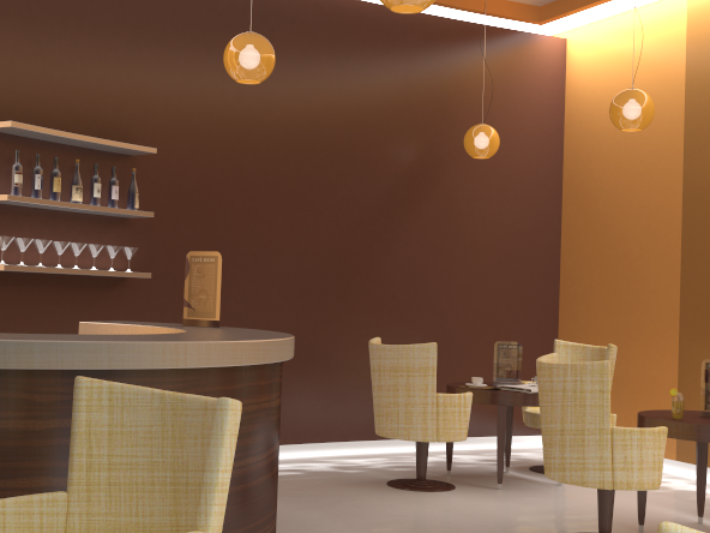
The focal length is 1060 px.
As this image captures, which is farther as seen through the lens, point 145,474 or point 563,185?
point 563,185

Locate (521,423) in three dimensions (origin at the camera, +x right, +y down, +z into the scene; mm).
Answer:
(1507, 1423, 9791)

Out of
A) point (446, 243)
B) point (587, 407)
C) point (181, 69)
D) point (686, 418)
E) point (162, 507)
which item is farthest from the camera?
point (446, 243)

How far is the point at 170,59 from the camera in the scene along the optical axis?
7.73 metres

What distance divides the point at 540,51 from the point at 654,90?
1315 millimetres

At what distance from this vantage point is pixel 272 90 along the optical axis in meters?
8.41

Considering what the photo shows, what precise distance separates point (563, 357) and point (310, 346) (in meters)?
2.07

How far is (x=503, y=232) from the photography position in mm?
9723

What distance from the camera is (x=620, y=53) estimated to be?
942 centimetres

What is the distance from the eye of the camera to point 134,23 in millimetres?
7477

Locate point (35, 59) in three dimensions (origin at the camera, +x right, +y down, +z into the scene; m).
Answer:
(-2.07, -1.34, 6.78)

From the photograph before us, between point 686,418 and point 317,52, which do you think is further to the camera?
point 317,52

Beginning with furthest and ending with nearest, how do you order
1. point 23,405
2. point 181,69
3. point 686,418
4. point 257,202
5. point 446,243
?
point 446,243 → point 257,202 → point 181,69 → point 686,418 → point 23,405

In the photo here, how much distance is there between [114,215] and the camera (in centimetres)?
726

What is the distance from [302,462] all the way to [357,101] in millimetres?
3014

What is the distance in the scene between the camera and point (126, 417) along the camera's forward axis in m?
3.19

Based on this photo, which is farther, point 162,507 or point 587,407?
point 587,407

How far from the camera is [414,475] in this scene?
789cm

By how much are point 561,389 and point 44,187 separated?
3.52 m

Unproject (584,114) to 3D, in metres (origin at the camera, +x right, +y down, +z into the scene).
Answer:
(2.09, -1.38, 9.81)

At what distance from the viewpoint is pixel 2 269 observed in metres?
6.27

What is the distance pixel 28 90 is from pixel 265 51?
178 centimetres

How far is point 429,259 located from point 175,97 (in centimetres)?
278
